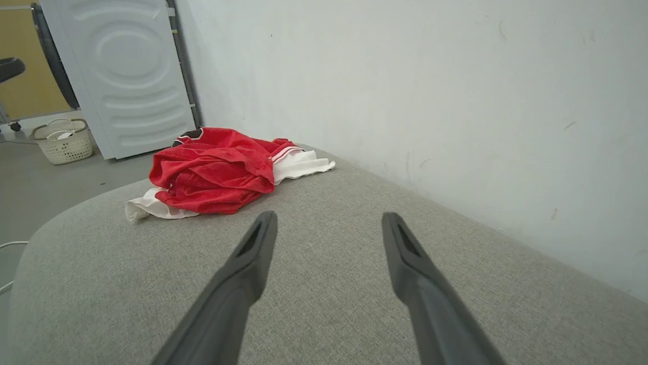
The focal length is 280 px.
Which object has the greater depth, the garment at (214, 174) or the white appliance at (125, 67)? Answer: The white appliance
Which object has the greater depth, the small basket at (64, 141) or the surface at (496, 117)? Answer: The small basket at (64, 141)
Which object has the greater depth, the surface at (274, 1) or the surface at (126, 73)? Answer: The surface at (126, 73)
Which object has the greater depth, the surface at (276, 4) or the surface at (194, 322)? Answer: The surface at (276, 4)
